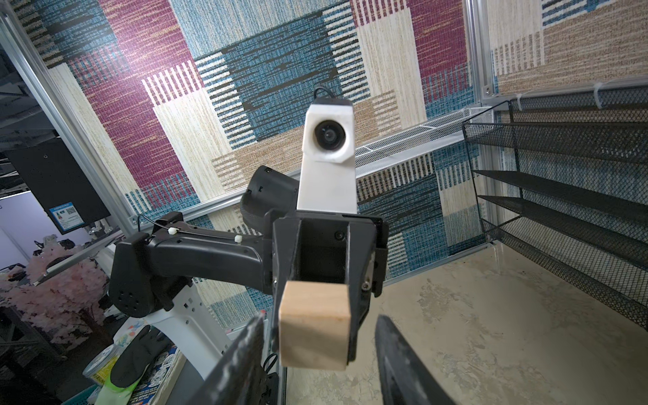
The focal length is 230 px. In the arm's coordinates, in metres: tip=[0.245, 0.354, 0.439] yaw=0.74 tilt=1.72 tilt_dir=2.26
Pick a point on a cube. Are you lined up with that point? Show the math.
Cube: pixel (314, 326)
Spot straight below the gripper: (317, 329)
Error right in the picture ≈ -0.001 m
Error up in the picture ≈ -0.001 m
Picture right, in the arm's axes = (cos(yaw), sin(yaw)) = (cos(0.74), sin(0.74)) = (0.738, 0.674)
Picture up, in the arm's axes = (-sin(yaw), cos(yaw)) = (-0.674, 0.738)
Move = error right * picture right + error up * picture up = -0.001 * (0.738, 0.674) + (-0.001) * (-0.674, 0.738) = (0.000, -0.001) m
Target = tip + move = (0.245, 0.354) + (0.000, -0.001) = (0.245, 0.353) m
Distance to move = sqrt(0.000^2 + (-0.001)^2) = 0.001 m
Lined up (within 0.02 m)? 0.001 < 0.02, so yes
